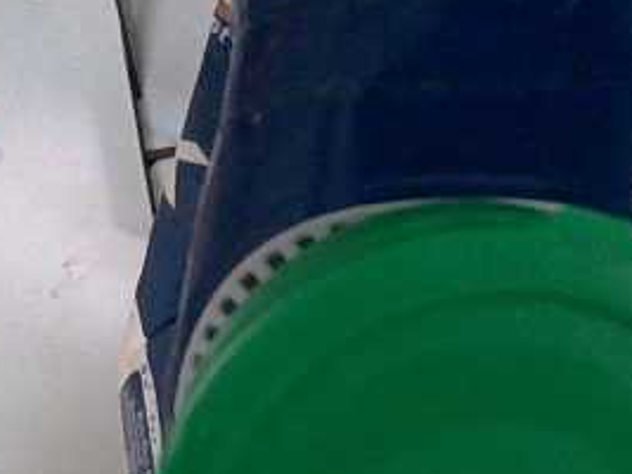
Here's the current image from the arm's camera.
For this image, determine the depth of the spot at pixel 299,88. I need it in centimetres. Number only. 6.3
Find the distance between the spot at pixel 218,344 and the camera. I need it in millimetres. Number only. 60
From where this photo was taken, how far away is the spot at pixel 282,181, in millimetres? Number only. 63
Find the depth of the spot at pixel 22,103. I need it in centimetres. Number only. 30.1
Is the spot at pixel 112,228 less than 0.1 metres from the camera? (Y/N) N.
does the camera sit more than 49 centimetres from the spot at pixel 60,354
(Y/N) N.
